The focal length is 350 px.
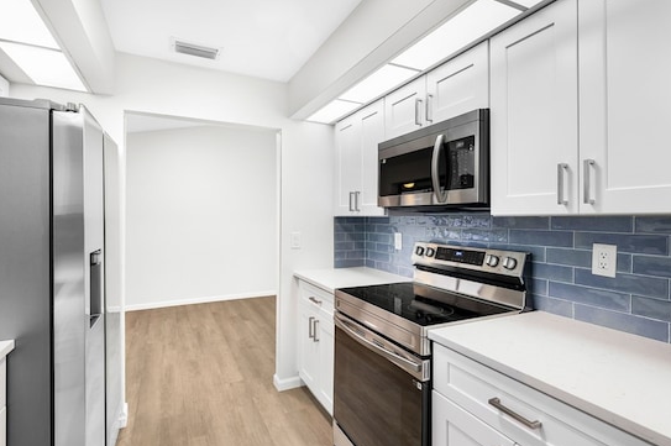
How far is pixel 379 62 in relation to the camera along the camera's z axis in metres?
1.78

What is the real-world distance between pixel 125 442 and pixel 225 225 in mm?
3665

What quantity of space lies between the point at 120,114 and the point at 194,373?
2182 millimetres

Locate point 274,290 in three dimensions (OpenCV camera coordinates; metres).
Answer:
(-1.02, 1.13, 5.85)

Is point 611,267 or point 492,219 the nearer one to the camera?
point 611,267

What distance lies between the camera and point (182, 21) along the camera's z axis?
2003 millimetres

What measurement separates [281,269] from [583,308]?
1.98 meters

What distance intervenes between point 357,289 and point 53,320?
1.41 metres

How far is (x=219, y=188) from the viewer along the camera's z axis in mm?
5465

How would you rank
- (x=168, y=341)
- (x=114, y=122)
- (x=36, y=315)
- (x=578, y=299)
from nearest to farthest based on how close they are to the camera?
1. (x=36, y=315)
2. (x=578, y=299)
3. (x=114, y=122)
4. (x=168, y=341)

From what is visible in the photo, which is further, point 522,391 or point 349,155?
point 349,155

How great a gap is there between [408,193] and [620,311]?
106cm

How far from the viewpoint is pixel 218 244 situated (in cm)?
548

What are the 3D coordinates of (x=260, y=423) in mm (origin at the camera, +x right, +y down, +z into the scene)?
(-508, 1343, 2355)

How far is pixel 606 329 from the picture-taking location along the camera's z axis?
140 cm

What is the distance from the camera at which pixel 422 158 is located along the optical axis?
1888 millimetres

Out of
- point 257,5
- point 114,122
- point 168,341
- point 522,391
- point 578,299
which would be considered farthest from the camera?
point 168,341

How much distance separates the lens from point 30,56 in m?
1.68

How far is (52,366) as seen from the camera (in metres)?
1.26

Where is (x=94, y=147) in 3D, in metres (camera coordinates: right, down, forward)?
(-1.08, -0.34, 1.54)

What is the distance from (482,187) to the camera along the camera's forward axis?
156 centimetres

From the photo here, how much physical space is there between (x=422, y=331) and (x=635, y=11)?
1.22 meters

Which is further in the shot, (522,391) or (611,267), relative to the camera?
(611,267)
